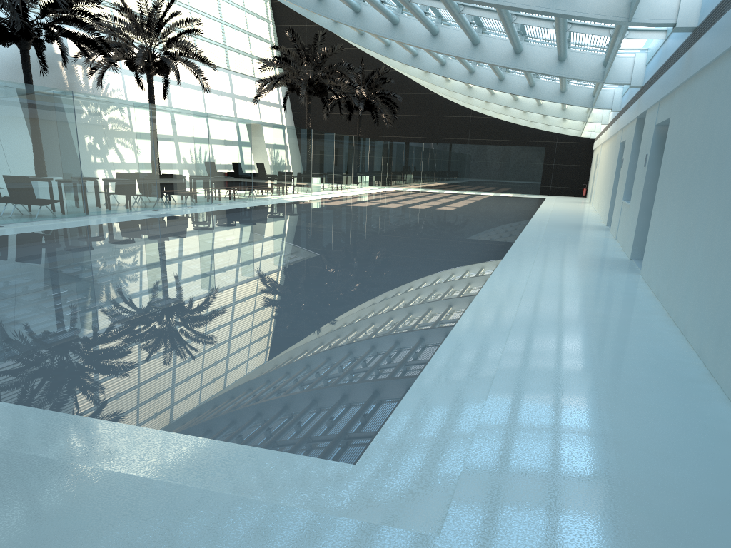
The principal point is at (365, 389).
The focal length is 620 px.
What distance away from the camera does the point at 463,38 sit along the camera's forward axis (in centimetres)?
1389

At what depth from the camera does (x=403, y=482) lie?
313 centimetres

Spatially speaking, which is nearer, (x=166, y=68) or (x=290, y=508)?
(x=290, y=508)

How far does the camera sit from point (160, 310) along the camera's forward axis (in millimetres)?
6379

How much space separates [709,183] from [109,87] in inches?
960

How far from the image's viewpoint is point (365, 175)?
34180mm

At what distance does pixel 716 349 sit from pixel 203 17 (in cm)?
3344

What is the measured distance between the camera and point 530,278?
891 centimetres

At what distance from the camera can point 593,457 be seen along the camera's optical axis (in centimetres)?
343

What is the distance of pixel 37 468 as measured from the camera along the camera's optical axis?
3.05m

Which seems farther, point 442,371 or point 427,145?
point 427,145

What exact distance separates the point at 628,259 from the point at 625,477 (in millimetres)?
9257

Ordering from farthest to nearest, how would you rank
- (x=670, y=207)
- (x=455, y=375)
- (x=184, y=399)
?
(x=670, y=207) > (x=455, y=375) > (x=184, y=399)

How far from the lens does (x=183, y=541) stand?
2532 mm

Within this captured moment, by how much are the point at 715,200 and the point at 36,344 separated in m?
6.05

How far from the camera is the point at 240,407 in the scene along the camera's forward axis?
13.2 ft

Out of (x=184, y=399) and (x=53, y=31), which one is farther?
(x=53, y=31)

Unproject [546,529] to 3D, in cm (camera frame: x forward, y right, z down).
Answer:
(272, 79, 61)

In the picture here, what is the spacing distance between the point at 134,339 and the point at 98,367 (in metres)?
0.77

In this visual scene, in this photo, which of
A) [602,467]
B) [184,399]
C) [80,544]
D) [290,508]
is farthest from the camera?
[184,399]

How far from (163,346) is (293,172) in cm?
2163

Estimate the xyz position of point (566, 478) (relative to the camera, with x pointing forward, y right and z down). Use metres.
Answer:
(3.19, 1.03, 0.45)

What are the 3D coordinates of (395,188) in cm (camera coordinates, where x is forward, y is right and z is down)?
(3779, 180, -1221)
